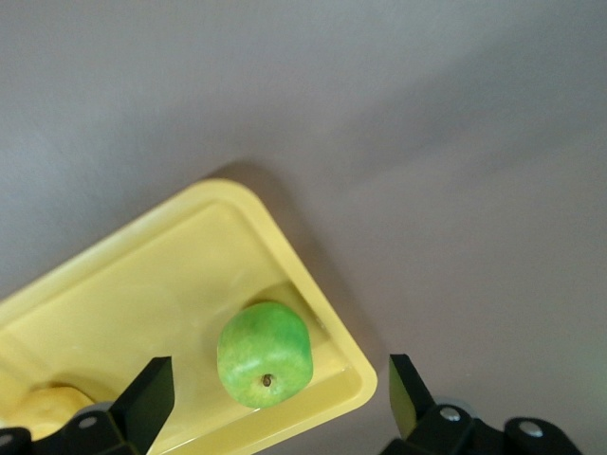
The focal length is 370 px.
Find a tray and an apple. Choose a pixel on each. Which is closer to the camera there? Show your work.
Tray: pixel (155, 291), depth: about 32.2 cm
Apple: pixel (264, 351), depth: about 28.0 cm
Depths: 28.0 < 32.2
Closer to the camera: apple
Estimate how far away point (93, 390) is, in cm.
36.5
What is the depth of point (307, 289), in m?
0.30
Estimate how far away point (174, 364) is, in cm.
35.9
